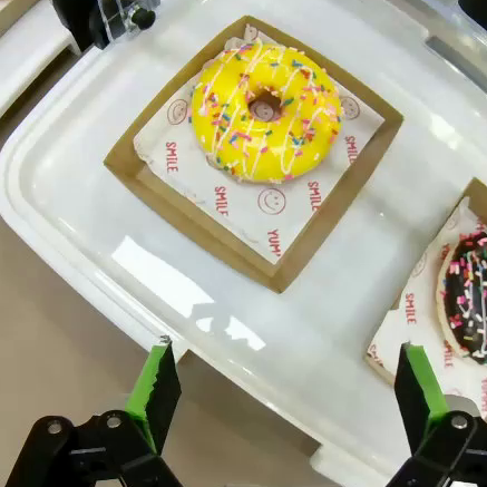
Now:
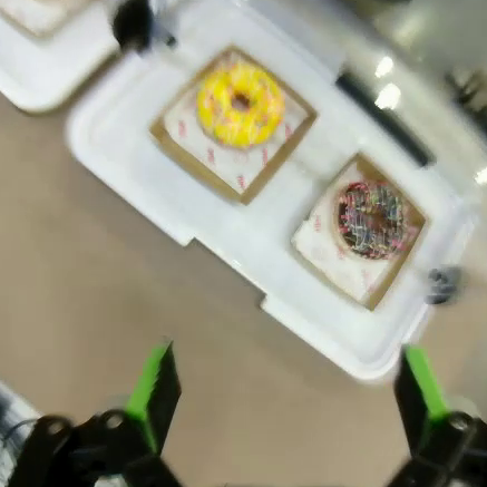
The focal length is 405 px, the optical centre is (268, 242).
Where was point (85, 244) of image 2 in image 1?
[27, 348]
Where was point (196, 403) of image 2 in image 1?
out of view
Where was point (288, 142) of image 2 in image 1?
[353, 168]
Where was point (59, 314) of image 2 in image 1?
[3, 444]
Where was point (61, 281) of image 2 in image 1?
[1, 399]
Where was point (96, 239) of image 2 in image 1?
[42, 341]
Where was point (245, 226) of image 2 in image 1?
[284, 323]
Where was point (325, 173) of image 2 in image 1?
[420, 221]
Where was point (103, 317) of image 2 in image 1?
hidden
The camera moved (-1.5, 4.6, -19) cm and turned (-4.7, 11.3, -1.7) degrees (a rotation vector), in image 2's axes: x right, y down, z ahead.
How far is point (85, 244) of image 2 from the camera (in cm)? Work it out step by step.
Match in image 1: (27, 348)
Lens distortion: too large to triangulate
Depth ≈ 38.9 cm
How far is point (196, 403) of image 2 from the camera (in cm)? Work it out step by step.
Match in image 1: out of view, so can't triangulate
Depth ≈ 41.2 cm
